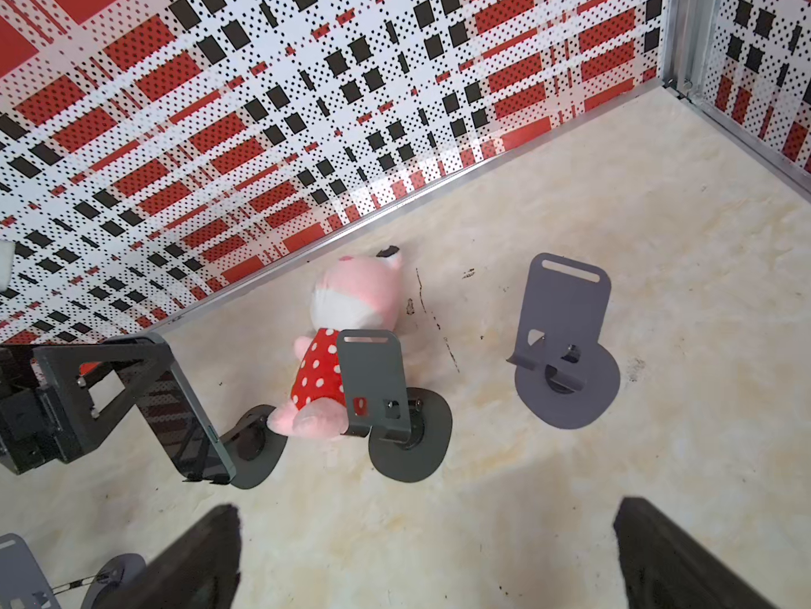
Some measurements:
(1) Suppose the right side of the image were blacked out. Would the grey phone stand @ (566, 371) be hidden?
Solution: Yes
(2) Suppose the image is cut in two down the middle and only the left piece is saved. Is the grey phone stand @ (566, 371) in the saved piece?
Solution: No
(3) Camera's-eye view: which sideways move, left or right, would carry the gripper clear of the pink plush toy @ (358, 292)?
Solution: Right
